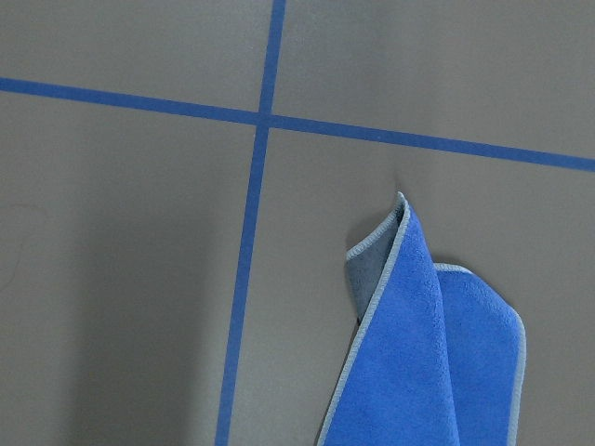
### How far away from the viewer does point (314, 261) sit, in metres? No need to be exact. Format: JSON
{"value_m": 0.34}

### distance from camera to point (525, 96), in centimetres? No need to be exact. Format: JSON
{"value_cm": 35}

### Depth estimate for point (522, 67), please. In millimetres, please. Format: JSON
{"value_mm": 348}

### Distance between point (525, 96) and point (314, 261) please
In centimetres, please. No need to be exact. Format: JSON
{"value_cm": 22}

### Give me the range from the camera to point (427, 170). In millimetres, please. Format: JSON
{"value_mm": 343}

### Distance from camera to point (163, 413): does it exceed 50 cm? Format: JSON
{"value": false}

